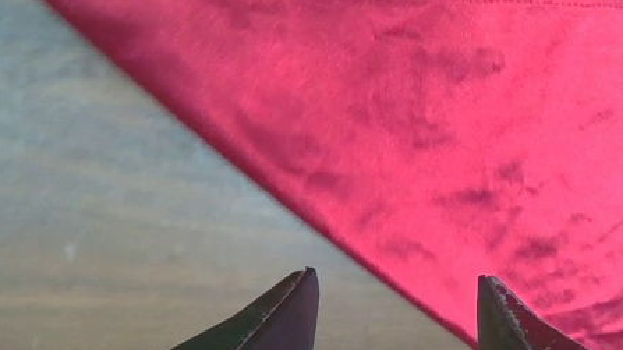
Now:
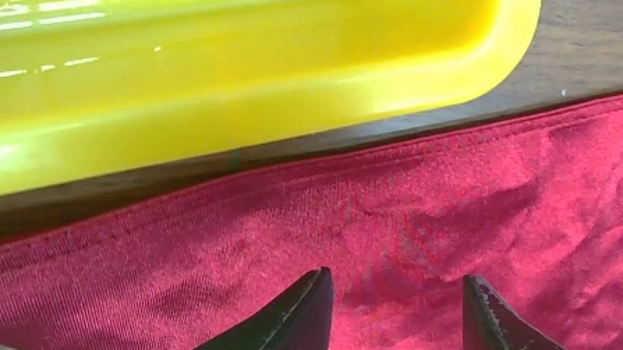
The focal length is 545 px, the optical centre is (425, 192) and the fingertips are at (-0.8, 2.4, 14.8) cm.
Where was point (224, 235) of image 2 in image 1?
[272, 15]
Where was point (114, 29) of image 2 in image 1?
out of view
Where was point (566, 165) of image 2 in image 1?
[535, 43]
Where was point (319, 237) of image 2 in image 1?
[339, 46]
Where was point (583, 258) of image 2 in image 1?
[537, 139]
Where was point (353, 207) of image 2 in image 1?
[368, 28]
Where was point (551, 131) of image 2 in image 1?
[526, 8]
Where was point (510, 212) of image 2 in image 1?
[486, 73]
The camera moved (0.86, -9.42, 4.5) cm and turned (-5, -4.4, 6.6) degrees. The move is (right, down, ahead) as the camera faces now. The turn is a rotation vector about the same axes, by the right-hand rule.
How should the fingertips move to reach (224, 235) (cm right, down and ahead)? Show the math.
Match in image 1: (272, 15)
Lens distortion: small
With the camera's turn undone = (272, 15) rotated by (5, 4.4, -6.6) degrees = (290, -18)
Disparity in y = -18 - 235 = -253 px
Pixels from centre = -18 - 192 = -210 px
Depth = (focal length · move down - pixels from centre · move ahead) / disparity = (545 · (-9.42) - (-210) · 4.5) / (-253) = (-5133.9 - (-945)) / (-253) = -4188.9 / (-253) = 16.6 cm
Right of the camera = (x - centre x) · depth / focal length = (224 - 425) · 16.6 / 545 = -6.1 cm
Down from the camera = (y - centre y) · depth / focal length = (235 - 192) · 16.6 / 545 = 1.3 cm
Offset = (right, down, depth) - fingertips = (-6.1, 1.3, 16.6) - (-0.8, 2.4, 14.8) = (-5.3, -1.1, 1.8) cm
Would the fingertips close on that exact spot? no
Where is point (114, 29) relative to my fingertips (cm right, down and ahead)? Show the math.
Match in image 1: out of view, so can't triangulate
Depth by eye ≈ 12.8 cm
Right of the camera = (x - centre x) · depth / focal length = (114 - 425) · 12.8 / 545 = -7.3 cm
Down from the camera = (y - centre y) · depth / focal length = (29 - 192) · 12.8 / 545 = -3.8 cm
Offset = (right, down, depth) - fingertips = (-7.3, -3.8, 12.8) - (-0.8, 2.4, 14.8) = (-6.5, -6.2, -2.0) cm
Would the fingertips close on that exact spot? no
